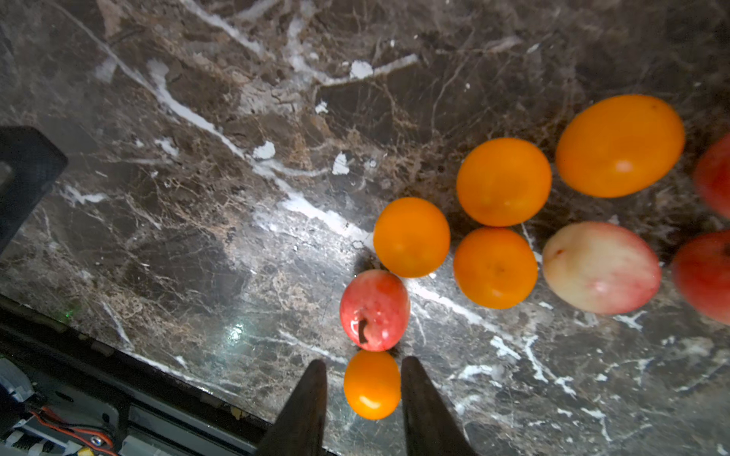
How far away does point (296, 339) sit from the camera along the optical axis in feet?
0.541

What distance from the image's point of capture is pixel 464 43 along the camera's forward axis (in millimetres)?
103

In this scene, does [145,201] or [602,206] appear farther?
[145,201]

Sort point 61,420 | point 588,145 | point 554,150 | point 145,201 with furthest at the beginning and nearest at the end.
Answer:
point 61,420 > point 145,201 > point 554,150 > point 588,145

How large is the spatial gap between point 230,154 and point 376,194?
78mm

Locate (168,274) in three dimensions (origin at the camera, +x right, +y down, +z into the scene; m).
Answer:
(-0.124, 0.028, 0.162)

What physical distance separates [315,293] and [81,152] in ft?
0.491

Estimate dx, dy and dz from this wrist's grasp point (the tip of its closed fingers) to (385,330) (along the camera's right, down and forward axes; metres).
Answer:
(0.009, -0.008, 0.018)

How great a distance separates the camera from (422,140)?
117 mm

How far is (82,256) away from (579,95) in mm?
287

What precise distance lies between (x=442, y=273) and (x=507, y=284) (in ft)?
0.127

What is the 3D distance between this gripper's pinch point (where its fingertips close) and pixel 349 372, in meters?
0.052

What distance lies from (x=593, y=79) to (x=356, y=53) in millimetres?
96

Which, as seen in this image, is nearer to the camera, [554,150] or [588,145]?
[588,145]

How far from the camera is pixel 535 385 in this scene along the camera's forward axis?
15.1cm

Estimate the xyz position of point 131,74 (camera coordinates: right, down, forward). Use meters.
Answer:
(-0.114, -0.070, 0.125)

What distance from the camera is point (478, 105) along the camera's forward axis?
4.32 inches

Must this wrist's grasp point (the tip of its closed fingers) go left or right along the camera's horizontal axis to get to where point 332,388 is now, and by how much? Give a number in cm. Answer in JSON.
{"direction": "left", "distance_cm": 2.2}

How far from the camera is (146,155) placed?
0.452 feet

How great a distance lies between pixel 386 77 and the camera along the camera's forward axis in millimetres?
111

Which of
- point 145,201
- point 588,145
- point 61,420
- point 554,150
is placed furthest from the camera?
point 61,420

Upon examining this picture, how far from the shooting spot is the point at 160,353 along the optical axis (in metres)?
0.187

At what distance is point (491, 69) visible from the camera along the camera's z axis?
10.5cm

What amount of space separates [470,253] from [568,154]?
49mm

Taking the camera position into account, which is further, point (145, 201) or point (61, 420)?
point (61, 420)

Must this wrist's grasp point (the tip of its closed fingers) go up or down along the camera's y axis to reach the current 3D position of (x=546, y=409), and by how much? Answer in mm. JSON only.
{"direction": "down", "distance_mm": 53}

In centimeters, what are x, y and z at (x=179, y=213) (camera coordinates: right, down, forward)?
(-10.6, -0.7, 14.7)
